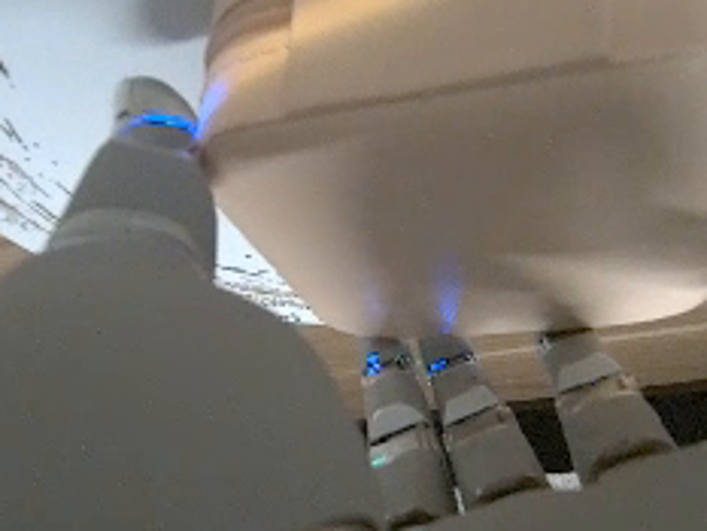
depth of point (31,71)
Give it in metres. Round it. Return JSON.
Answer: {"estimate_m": 0.16}
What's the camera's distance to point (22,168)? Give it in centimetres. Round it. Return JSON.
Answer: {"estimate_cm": 18}
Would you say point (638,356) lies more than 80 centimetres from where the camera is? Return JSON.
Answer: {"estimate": false}
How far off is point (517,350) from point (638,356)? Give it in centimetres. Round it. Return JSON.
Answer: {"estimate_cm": 9}
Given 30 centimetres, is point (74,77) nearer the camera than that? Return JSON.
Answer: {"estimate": true}
